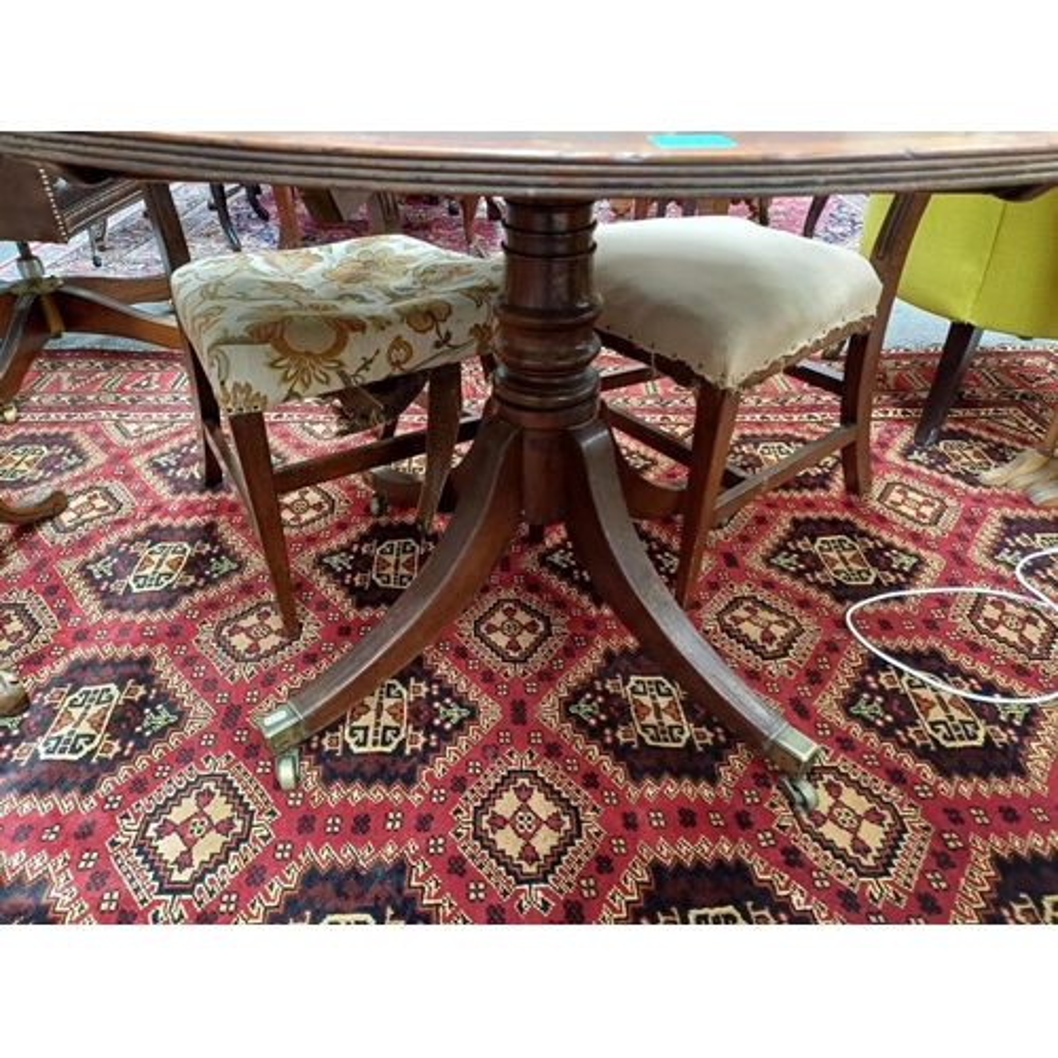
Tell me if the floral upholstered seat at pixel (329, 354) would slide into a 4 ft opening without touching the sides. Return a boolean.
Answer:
true
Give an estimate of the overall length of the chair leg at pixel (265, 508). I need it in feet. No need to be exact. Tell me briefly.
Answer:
1 ft or so.
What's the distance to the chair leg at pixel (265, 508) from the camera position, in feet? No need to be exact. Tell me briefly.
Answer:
The depth is 5 ft.
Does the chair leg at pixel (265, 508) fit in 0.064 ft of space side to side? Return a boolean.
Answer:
false
